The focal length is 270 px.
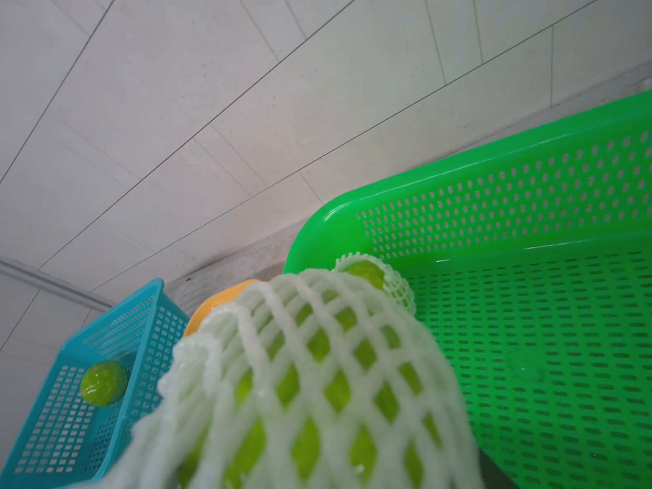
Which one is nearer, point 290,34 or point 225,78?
point 290,34

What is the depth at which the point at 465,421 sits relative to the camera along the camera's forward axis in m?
0.081

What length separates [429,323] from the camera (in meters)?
0.275

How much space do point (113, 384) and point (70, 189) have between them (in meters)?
0.333

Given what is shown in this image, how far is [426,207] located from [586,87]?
0.256 m

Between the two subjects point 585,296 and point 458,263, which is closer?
point 585,296

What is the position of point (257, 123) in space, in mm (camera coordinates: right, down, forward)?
(-92, -147, 365)

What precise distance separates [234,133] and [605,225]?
0.394m

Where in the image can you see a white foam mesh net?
(296,297)

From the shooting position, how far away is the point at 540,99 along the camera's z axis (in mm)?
348

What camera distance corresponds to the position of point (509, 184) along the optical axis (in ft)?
0.746

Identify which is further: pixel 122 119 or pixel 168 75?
pixel 122 119

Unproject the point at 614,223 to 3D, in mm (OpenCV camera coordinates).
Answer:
(220, -14, 224)

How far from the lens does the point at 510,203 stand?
0.238 m

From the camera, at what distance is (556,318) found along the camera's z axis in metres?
0.226

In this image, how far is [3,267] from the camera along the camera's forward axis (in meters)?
0.592

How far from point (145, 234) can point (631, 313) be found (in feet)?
2.197

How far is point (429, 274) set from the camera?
0.300 metres
